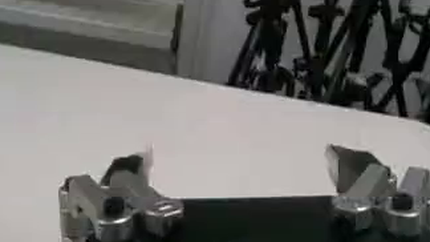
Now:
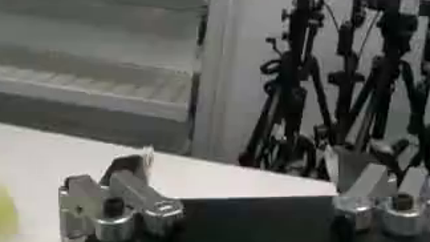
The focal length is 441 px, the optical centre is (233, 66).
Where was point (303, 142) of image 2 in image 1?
[282, 74]
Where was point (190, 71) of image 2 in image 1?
[174, 2]
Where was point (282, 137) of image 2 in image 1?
[262, 68]
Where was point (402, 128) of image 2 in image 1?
[378, 62]
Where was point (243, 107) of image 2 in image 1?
[227, 34]
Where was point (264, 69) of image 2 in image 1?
[247, 3]
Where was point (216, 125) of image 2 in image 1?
[199, 57]
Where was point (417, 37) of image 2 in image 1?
out of view
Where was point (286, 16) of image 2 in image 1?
out of view
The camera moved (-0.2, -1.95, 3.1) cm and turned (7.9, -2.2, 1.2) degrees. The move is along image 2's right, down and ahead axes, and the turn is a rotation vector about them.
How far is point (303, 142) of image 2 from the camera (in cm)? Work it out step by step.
Match in image 1: (282, 74)
Lens distortion: small
Without the rotation = (282, 74) rotated by (-7.9, 2.2, -1.2) degrees = (301, 134)
Parallax in y = 134 - 142 = -8 px, too small to triangulate
Estimated depth: about 116.8 cm
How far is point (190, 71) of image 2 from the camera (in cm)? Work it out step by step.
Match in image 1: (174, 2)
Lens distortion: small
Without the rotation = (174, 2) rotated by (-7.9, 2.2, -1.2) degrees = (191, 64)
Parallax in y = 64 - 71 = -7 px, too small to triangulate
Estimated depth: about 145.2 cm
